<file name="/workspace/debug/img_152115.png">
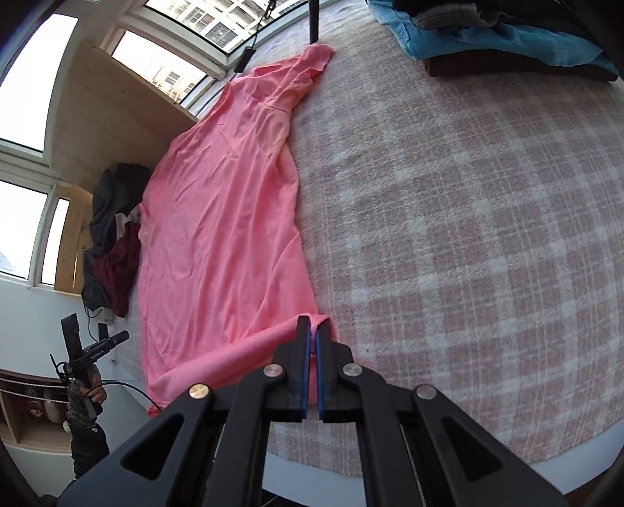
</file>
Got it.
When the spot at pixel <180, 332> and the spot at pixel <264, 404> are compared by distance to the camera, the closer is the spot at pixel <264, 404>.
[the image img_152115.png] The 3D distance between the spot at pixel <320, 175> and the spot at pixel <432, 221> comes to 104 mm.
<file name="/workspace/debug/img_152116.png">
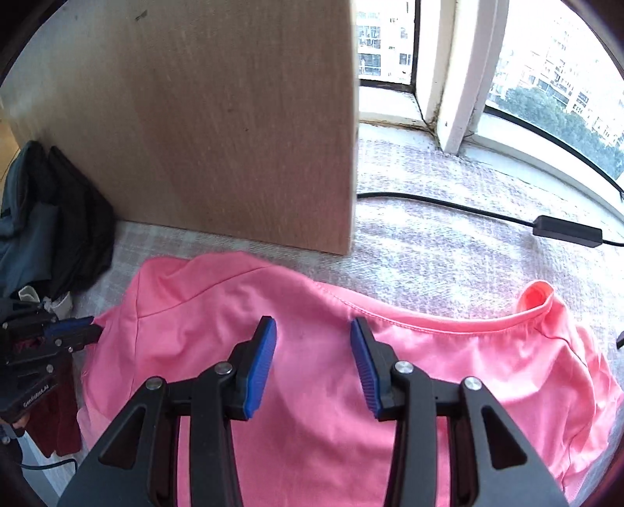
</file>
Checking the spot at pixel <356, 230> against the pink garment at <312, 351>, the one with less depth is the pink garment at <312, 351>.
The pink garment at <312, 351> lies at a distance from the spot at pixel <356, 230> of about 77 mm.
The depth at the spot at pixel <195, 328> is 130 mm.
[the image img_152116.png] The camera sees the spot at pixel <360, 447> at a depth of 93 mm.
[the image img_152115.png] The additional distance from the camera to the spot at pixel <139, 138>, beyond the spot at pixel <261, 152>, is 209 mm.
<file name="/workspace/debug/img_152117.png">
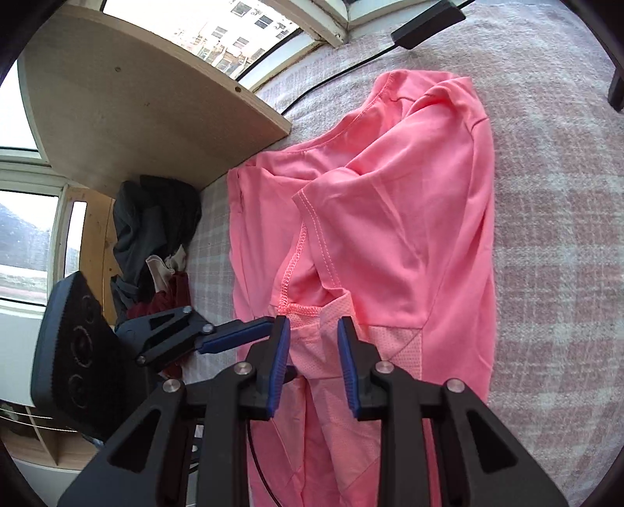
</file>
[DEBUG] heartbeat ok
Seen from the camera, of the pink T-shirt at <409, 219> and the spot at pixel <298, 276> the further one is the spot at pixel <298, 276>.
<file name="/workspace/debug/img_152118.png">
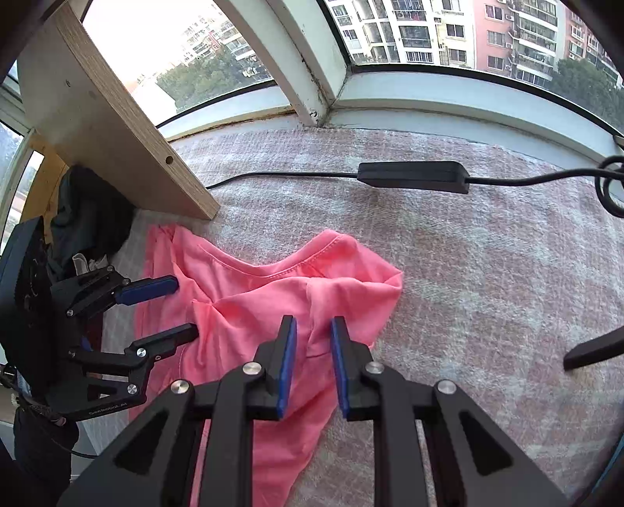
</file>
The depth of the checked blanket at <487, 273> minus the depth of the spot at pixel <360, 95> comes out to -61 mm.
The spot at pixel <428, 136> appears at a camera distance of 155 mm.
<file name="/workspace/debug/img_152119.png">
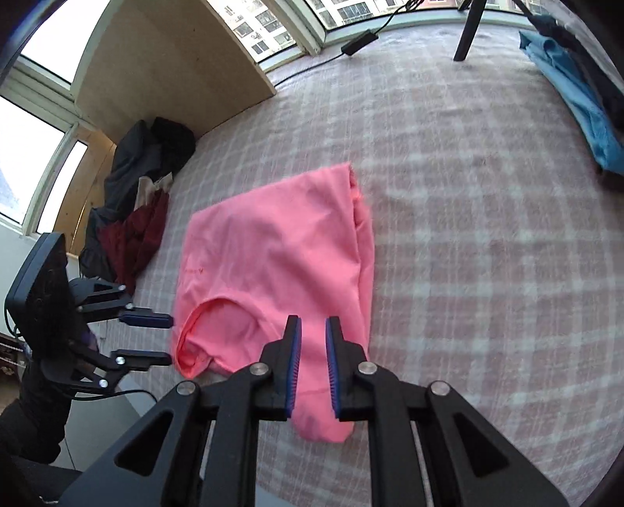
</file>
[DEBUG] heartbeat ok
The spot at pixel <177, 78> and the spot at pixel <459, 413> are 599 mm apart.
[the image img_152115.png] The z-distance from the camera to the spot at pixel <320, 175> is 198 mm.
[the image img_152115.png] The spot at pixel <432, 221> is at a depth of 140 mm.
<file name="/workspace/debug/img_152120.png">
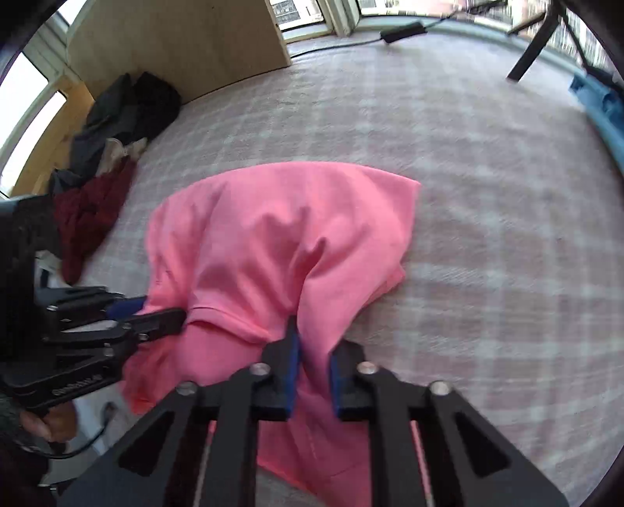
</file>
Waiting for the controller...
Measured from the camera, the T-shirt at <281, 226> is 111 mm away.
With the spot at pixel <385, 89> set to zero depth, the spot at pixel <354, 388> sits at -72 mm.
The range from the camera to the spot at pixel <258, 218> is 112 mm.
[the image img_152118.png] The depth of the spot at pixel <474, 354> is 105 mm.
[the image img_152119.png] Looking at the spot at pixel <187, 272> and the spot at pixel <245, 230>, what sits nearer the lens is the spot at pixel <245, 230>.
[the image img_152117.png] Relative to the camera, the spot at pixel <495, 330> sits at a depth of 97 mm.
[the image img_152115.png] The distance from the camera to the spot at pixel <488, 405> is 97 mm.
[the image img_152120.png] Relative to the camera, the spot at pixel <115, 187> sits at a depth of 251 mm.
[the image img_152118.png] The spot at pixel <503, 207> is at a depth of 119 mm.
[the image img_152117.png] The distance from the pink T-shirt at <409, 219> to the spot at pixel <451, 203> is 26 mm.
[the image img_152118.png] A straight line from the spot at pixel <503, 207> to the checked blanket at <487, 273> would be 49 mm long.
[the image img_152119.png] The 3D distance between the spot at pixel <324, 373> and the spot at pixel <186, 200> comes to 389 mm.
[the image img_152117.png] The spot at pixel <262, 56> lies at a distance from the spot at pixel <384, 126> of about 270 mm.
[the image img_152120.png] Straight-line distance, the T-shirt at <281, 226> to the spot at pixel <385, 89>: 140 mm.
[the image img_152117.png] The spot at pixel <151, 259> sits 380 mm from the camera.
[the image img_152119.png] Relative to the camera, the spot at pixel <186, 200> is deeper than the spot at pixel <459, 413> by 345 mm.
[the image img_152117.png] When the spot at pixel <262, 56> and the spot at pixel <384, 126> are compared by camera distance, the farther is the spot at pixel <262, 56>.
